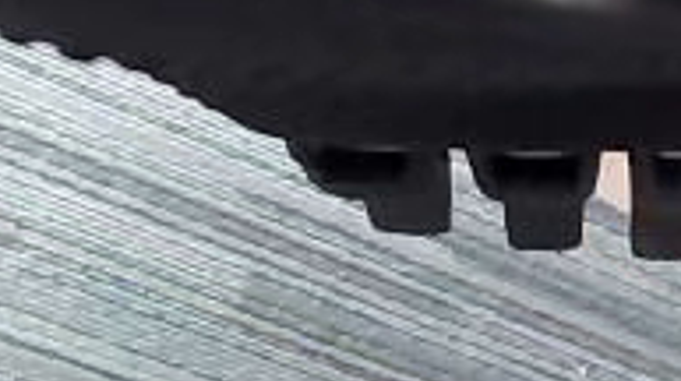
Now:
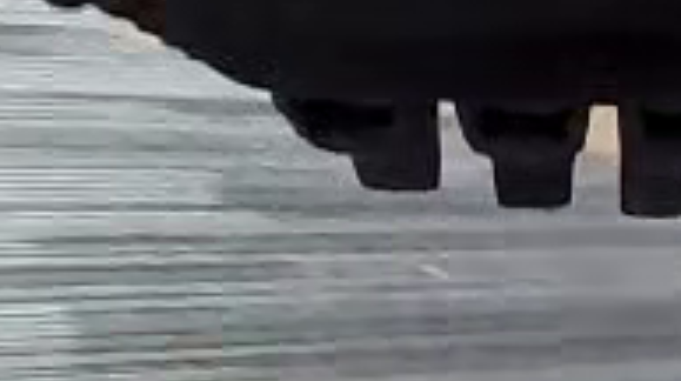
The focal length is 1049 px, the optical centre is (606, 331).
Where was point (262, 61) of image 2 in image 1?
on the gripper
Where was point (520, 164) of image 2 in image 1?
on the gripper
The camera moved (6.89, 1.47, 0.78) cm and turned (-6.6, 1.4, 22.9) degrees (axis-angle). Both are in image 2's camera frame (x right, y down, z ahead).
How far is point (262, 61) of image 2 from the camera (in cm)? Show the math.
In image 1: it moves with the camera, so can't triangulate
Depth by eye ≈ 6.9 cm
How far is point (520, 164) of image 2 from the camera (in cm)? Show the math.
In image 1: it moves with the camera, so can't triangulate
Depth by eye ≈ 11.7 cm
